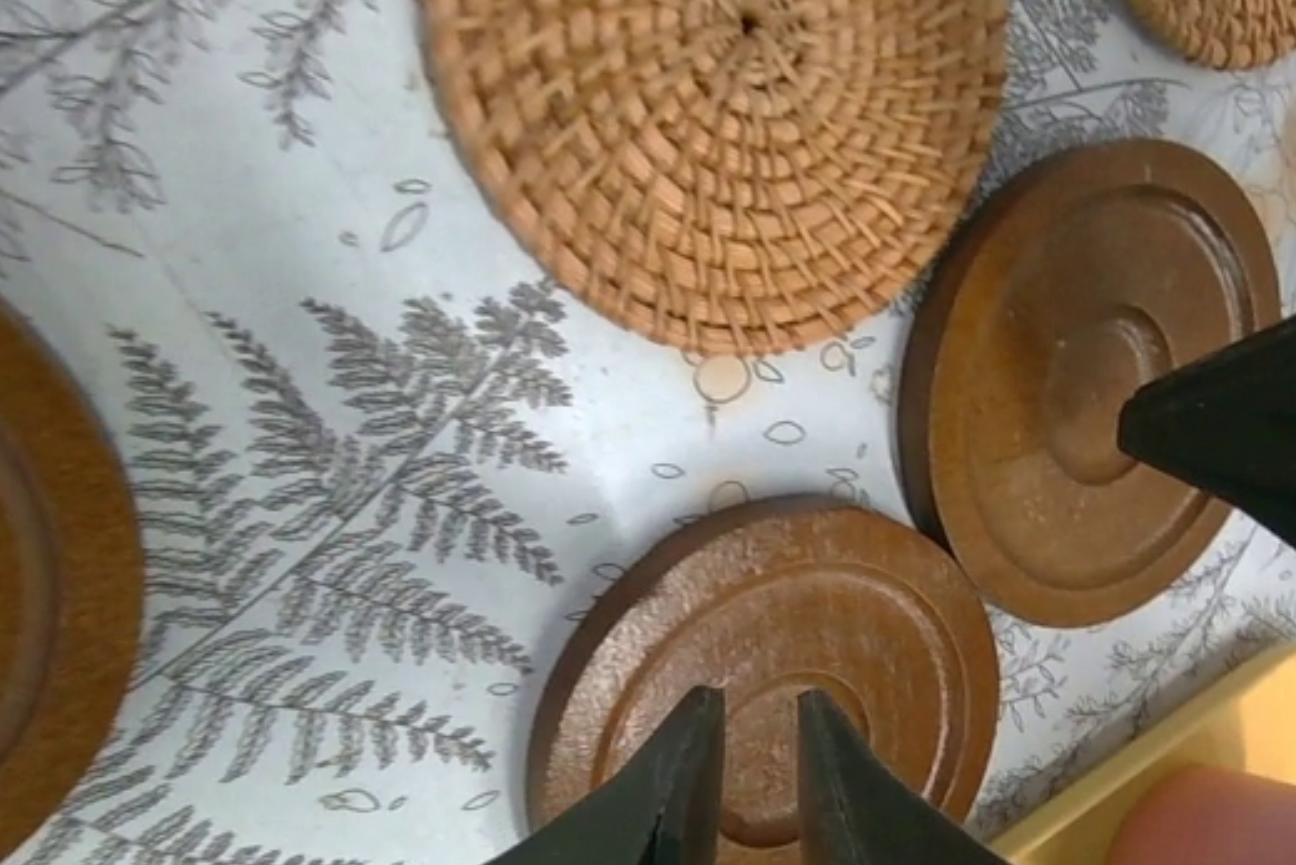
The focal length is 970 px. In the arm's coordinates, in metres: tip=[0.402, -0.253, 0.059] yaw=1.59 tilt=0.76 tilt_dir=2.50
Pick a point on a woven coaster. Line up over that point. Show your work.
Woven coaster: at (731, 153)
Going straight down, the gripper lands at: (658, 630)
Error right in the picture ~ 0.017 m
Error up in the picture ~ 0.083 m
Picture right, in the arm's axes = (cos(yaw), sin(yaw)) = (cos(1.59), sin(1.59)) = (-0.019, 1.000)
Picture up, in the arm's axes = (-sin(yaw), cos(yaw)) = (-1.000, -0.019)
Move = error right * picture right + error up * picture up = 0.017 * (-0.019, 1.000) + 0.083 * (-1.000, -0.019) = (-0.083, 0.015) m
Target = tip + move = (0.402, -0.253) + (-0.083, 0.015) = (0.319, -0.238) m
Distance to move = sqrt((-0.083)**2 + 0.015**2) = 0.084 m
Already lined up (within 0.02 m)? 0.084 >= 0.02, so no
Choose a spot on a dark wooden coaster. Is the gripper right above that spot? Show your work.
Dark wooden coaster: at (1112, 265)
Going straight down, the gripper lands at: (658, 630)
Error right in the picture ~ 0.106 m
Error up in the picture ~ 0.066 m
Picture right, in the arm's axes = (cos(yaw), sin(yaw)) = (cos(1.59), sin(1.59)) = (-0.019, 1.000)
Picture up, in the arm's axes = (-sin(yaw), cos(yaw)) = (-1.000, -0.019)
Move = error right * picture right + error up * picture up = 0.106 * (-0.019, 1.000) + 0.066 * (-1.000, -0.019) = (-0.068, 0.105) m
Target = tip + move = (0.402, -0.253) + (-0.068, 0.105) = (0.334, -0.148) m
Distance to move = sqrt((-0.068)**2 + 0.105**2) = 0.125 m
Lined up (within 0.02 m)? 0.125 >= 0.02, so no
